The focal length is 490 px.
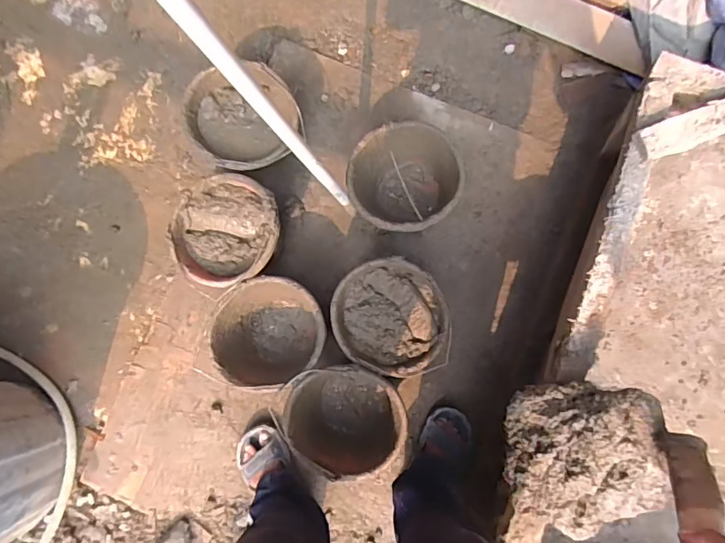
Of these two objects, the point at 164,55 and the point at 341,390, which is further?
the point at 164,55

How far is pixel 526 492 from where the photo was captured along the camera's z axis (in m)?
0.693

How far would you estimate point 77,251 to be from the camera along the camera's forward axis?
131.4 centimetres

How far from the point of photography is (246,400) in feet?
3.966

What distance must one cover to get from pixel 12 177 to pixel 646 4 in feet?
5.372

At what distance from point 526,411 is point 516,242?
21.68 inches

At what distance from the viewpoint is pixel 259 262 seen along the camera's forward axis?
1.051 m

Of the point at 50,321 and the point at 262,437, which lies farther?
the point at 50,321

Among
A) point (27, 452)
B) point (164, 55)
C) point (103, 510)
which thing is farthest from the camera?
point (164, 55)

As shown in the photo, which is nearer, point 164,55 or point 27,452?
point 27,452

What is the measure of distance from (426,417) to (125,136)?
3.478ft

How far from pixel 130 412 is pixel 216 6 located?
1063 mm

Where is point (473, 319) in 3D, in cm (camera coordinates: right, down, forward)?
(27.1, 11.6, 116.4)

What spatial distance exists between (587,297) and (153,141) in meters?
1.133

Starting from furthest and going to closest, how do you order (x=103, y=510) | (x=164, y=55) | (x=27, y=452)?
1. (x=164, y=55)
2. (x=103, y=510)
3. (x=27, y=452)

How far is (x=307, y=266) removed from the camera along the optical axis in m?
1.208

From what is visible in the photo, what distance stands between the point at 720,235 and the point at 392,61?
88.7 centimetres

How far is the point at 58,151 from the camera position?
136.3 centimetres

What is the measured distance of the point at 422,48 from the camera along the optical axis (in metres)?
1.249

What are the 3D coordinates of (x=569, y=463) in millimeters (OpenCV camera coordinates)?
(291, 270, 664)

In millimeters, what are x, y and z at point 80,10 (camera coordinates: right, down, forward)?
(-774, -722, 1417)

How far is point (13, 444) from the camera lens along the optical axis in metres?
1.072

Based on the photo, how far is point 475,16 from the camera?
48.25 inches
